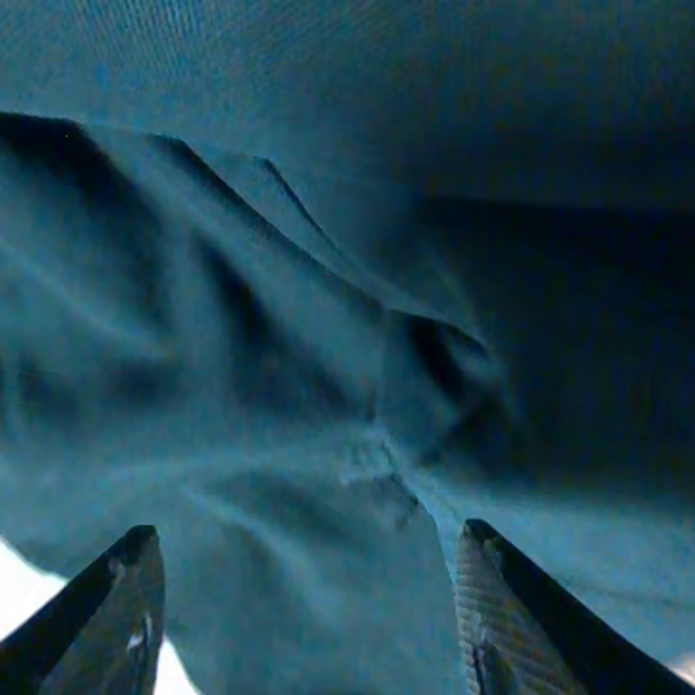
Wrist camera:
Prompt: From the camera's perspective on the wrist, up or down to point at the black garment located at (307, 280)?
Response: Up.

